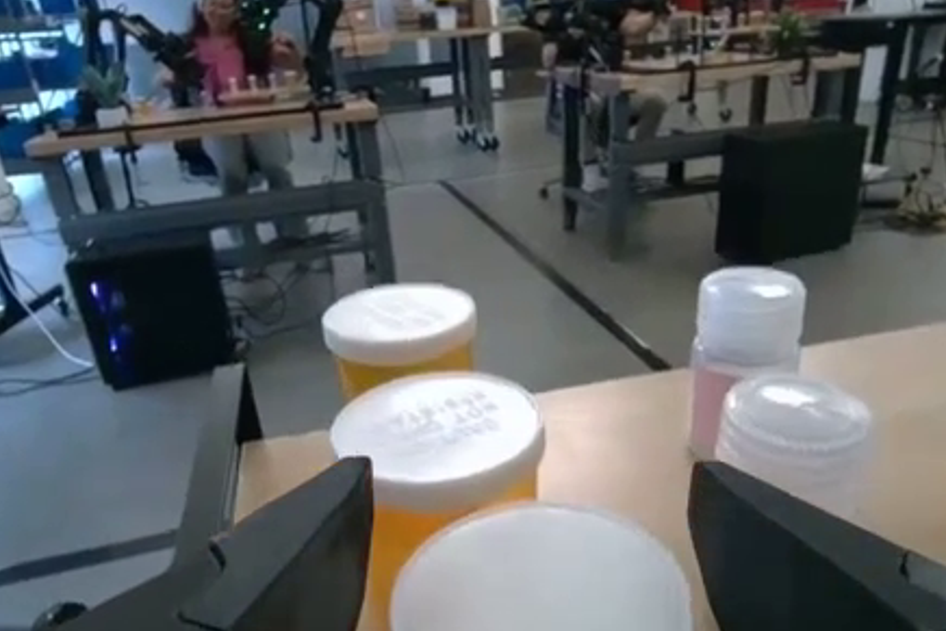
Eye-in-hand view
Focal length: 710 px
Query: Looking at this image, would you say the bottle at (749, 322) sits to the right of the gripper?
Result: Yep
Query: If the camera-carrying gripper advances 22 centimeters, do the fingertips travel past the point even with the bottle?
Result: Yep
